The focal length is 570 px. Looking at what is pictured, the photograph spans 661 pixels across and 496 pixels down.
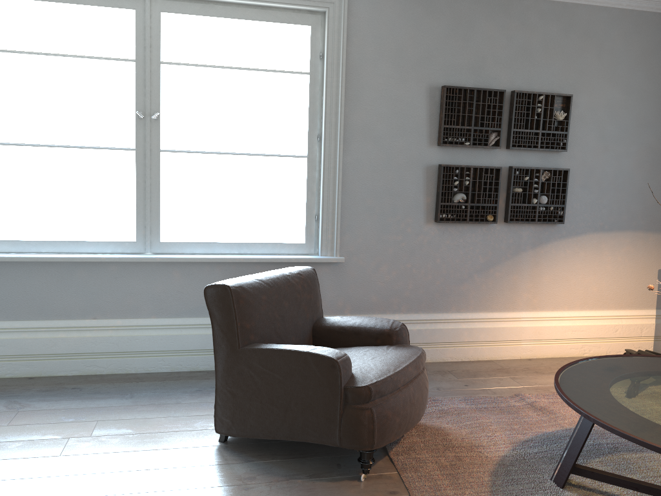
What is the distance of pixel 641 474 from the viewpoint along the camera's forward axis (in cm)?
258

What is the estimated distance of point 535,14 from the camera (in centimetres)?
414

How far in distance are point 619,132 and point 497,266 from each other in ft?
4.62

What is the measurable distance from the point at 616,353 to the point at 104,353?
3831 mm

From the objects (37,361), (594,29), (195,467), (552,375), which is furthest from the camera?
(594,29)

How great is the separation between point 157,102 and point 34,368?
1.87 meters

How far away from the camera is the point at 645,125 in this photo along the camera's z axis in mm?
4422

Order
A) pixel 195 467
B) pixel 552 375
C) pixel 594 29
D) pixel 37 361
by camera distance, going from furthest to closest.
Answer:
pixel 594 29 → pixel 552 375 → pixel 37 361 → pixel 195 467

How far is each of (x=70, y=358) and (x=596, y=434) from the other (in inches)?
123

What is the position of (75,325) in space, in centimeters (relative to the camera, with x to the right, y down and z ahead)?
(-164, 52, 367)

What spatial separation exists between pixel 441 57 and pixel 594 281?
210cm

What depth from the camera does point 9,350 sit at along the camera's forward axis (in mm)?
3585

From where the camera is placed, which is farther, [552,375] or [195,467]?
[552,375]

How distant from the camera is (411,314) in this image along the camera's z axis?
417 cm

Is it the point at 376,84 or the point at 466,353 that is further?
the point at 466,353

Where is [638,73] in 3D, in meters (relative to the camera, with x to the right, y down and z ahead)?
(2.34, -1.30, 4.36)

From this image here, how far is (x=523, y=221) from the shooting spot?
13.9ft

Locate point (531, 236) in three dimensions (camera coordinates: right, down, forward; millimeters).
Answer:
(1517, -57, 4319)

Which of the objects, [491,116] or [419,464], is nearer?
[419,464]

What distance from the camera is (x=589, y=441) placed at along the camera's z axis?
113 inches

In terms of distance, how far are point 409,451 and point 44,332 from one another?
2.41 metres

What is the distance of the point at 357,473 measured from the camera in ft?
8.32

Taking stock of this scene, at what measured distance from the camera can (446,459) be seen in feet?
8.77
